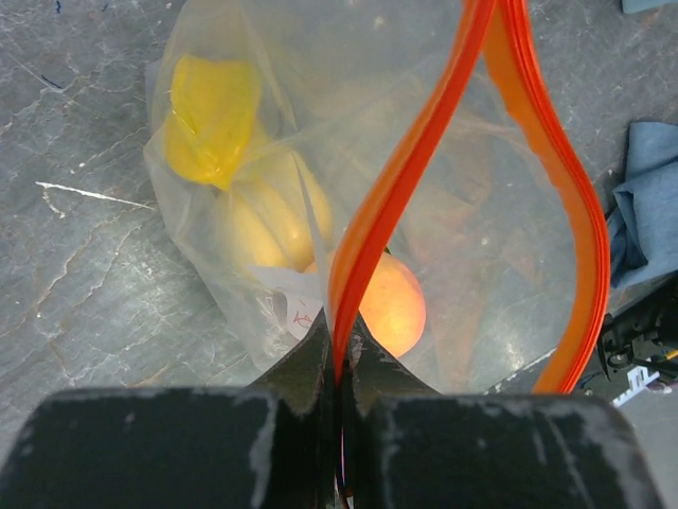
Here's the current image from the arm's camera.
Operator: Which sits closer to the camera, the point at column 22, row 24 or the point at column 519, row 388, in this frame?
Options: the point at column 519, row 388 | the point at column 22, row 24
Robot: the point at column 22, row 24
Operator: Which sits closer to the camera, the point at column 247, row 258 or the point at column 519, row 278, in this frame?
Options: the point at column 519, row 278 | the point at column 247, row 258
Robot: the point at column 247, row 258
Operator: What's the camera depth reading for the point at column 37, row 85?
Options: 244mm | 116mm
Robot: 244mm
Operator: How far would I have to move to get from the point at column 519, row 278 to the point at column 68, row 338 in a straight line?
Options: 188mm | 378mm
Robot: 378mm
